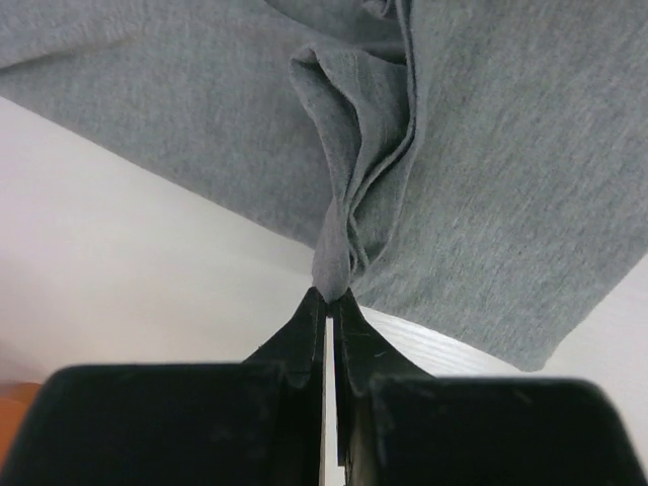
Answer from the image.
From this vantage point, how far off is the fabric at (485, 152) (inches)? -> 6.7 inches
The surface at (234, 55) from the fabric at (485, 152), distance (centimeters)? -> 12.7 centimeters
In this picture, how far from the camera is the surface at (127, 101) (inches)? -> 8.3 inches
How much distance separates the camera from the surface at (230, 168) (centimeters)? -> 21.1 centimeters
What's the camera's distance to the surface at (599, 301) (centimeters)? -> 19.2 centimeters
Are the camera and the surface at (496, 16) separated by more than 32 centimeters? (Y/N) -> N
